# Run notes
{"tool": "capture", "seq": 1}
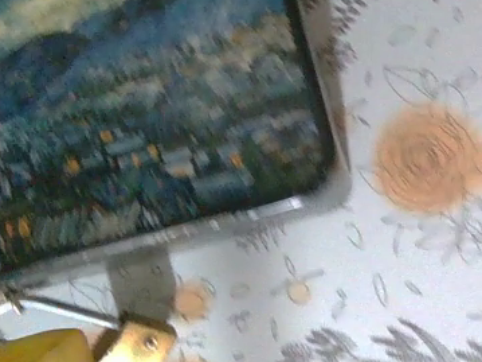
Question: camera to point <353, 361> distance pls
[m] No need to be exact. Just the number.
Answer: 0.22

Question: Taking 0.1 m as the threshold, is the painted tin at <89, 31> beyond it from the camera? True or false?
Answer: True

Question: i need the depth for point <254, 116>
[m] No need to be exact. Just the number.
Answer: 0.15

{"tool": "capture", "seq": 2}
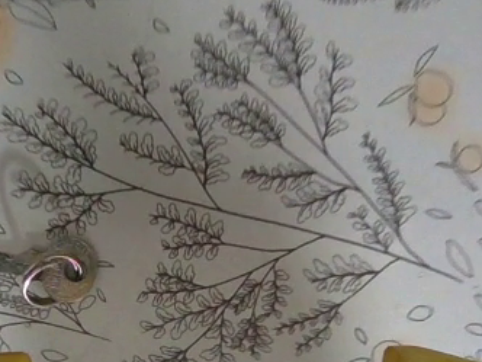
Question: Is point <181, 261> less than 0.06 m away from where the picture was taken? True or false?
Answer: False

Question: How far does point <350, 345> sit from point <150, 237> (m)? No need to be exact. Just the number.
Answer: 0.06

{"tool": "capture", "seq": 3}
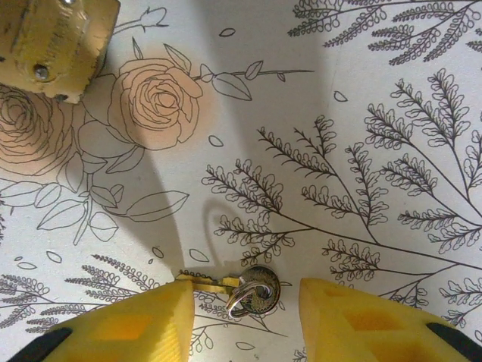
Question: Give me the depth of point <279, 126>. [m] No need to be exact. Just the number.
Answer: 0.09

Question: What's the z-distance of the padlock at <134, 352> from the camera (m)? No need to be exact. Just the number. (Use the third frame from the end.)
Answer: 0.22

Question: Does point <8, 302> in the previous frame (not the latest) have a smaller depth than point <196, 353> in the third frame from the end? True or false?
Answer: True

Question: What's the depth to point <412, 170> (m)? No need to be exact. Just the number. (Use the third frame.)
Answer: 0.09

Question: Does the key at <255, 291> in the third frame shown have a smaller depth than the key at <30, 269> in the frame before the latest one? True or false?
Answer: True

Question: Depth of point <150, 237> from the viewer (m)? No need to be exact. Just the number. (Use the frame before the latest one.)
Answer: 0.14

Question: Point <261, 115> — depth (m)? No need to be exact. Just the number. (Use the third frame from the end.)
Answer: 0.15

